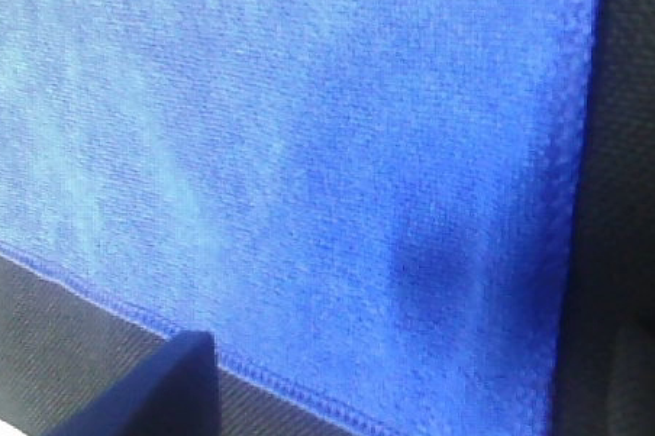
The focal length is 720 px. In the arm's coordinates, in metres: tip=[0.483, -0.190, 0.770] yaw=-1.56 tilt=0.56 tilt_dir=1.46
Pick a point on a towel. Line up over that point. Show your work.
Towel: at (264, 107)
Where the gripper would land: (465, 327)
Gap right in the image ≈ -0.049 m
Gap up in the image ≈ 0.038 m
Image right, in the arm's axes = (cos(yaw), sin(yaw)) = (cos(-1.56), sin(-1.56)) = (0.011, -1.000)
Image up, in the arm's axes = (-sin(yaw), cos(yaw)) = (1.000, 0.011)
Move = gap right × image right + gap up × image up = -0.049 × (0.011, -1.000) + 0.038 × (1.000, 0.011) = (0.037, 0.049) m
New position = tip + move = (0.483, -0.190) + (0.037, 0.049) = (0.520, -0.141) m
Length of the move = √(0.037² + 0.049²) = 0.061 m
Lined up before moving (within 0.02 m)? 0.061 ≥ 0.02, so no
